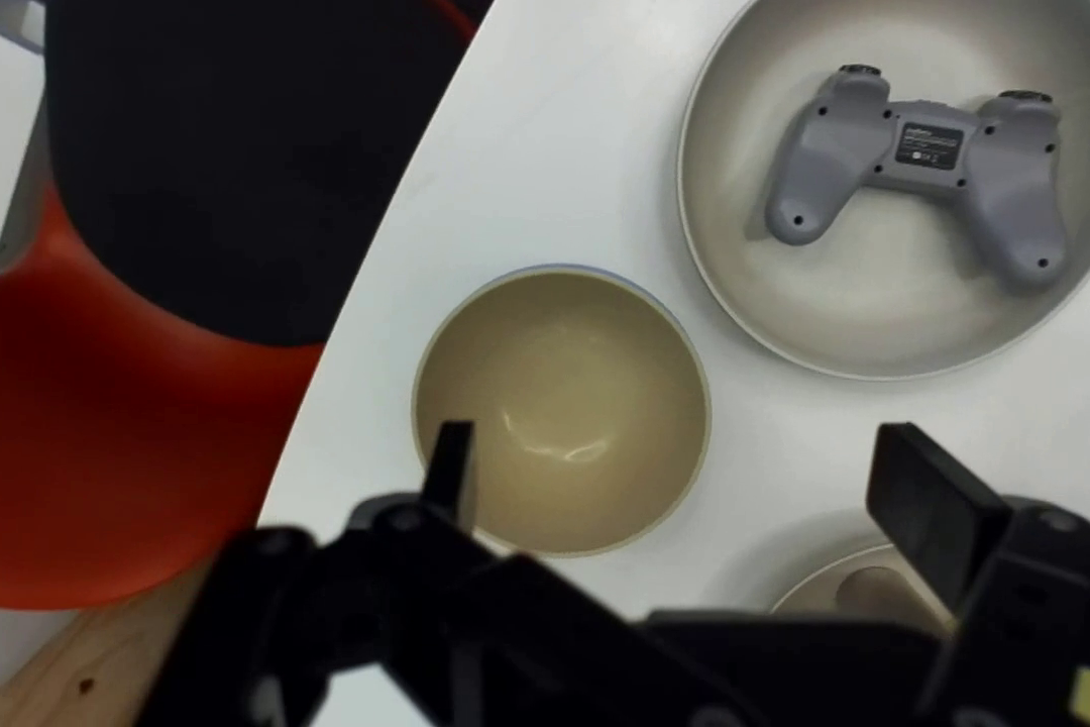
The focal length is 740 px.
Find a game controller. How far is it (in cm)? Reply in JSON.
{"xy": [922, 166], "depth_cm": 37.9}
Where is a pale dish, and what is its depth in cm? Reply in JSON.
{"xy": [897, 308], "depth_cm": 42.2}
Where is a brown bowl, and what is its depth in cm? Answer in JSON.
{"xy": [585, 384], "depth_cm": 43.3}
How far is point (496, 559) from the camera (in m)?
0.099
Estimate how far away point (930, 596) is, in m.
0.457
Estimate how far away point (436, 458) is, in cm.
13.9
